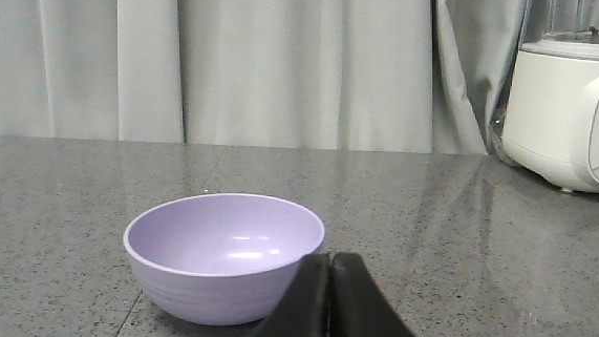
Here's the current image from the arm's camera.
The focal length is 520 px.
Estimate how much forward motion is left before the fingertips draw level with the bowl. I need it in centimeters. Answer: around 24.7 centimetres
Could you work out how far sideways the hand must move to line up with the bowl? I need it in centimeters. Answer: 8.7 centimetres to the left
